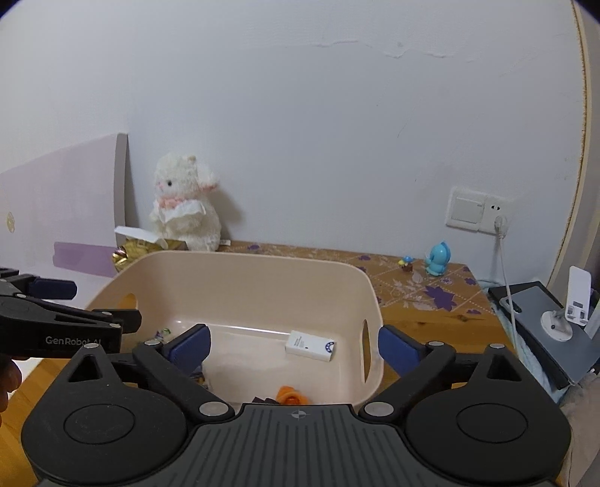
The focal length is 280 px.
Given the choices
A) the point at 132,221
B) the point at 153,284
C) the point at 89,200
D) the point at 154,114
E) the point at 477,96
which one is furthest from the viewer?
the point at 132,221

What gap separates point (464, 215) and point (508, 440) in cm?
60.2

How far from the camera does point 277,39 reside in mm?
425

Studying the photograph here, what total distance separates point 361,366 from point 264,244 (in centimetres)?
42.7

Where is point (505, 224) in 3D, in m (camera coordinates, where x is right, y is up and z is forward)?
(0.453, 0.084, 0.494)

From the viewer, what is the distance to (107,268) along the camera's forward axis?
62.2 centimetres

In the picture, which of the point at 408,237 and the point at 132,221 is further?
the point at 132,221

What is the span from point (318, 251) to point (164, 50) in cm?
60.3

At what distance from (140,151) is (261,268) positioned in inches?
20.01

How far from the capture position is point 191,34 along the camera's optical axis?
42.7 cm

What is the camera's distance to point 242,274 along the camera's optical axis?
1.136ft

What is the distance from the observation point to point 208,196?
0.611 m

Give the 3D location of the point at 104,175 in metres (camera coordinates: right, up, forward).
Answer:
(-0.488, 0.216, 0.549)

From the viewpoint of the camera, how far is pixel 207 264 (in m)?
0.344

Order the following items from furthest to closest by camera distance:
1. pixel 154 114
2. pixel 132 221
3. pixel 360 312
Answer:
pixel 132 221, pixel 154 114, pixel 360 312

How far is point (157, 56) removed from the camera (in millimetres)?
455

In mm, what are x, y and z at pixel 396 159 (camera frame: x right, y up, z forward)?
(193, 204, 510)

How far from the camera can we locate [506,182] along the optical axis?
18.78 inches

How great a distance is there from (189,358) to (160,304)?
0.299 m

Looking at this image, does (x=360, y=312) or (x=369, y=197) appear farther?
(x=369, y=197)

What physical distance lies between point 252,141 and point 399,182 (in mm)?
314

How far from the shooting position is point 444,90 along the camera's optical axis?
1.381 ft
